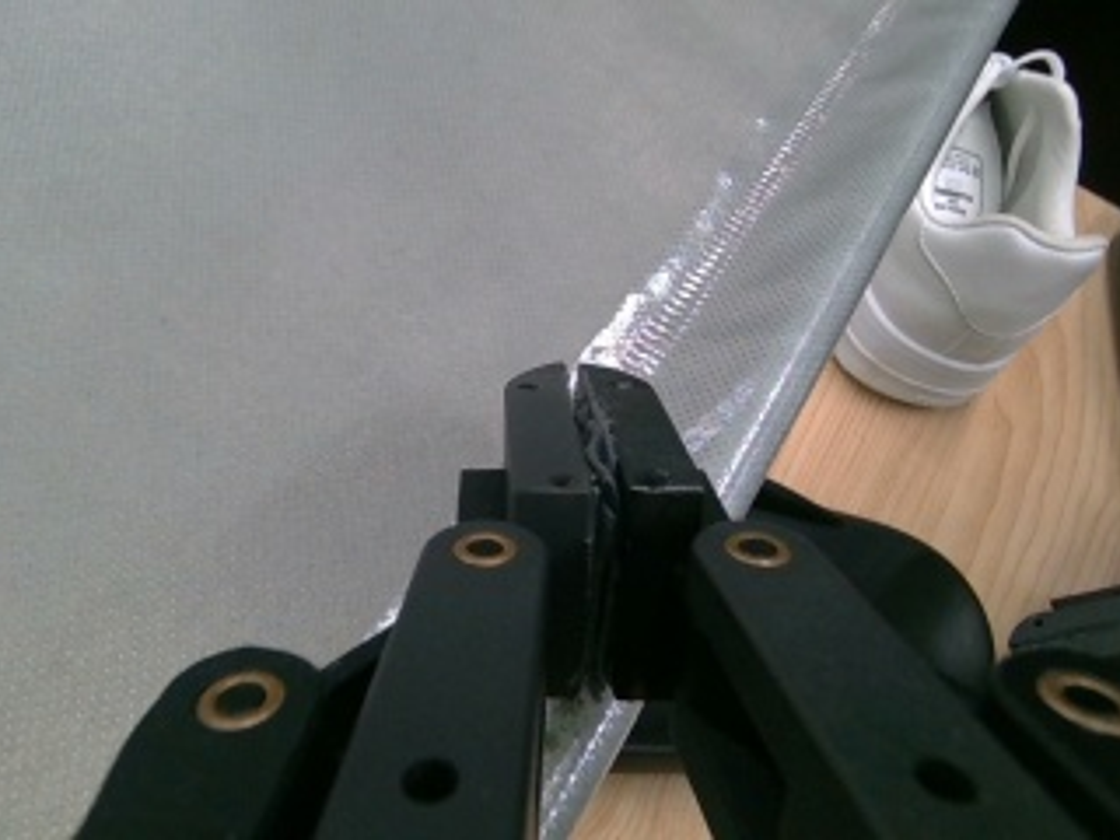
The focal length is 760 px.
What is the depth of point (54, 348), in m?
0.106
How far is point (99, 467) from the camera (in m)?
0.101
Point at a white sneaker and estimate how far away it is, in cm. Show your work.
Pixel: (988, 260)
Edge pixels: (913, 402), (1076, 100)
Size in the image = √((1076 − 913)² + (402 − 100)²) = 343 px
Real size ≈ 14.4 cm
Depth = focal length × real size / size in the image = 760 × 14.4 / 343 = 31.9 cm
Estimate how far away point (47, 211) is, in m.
0.116
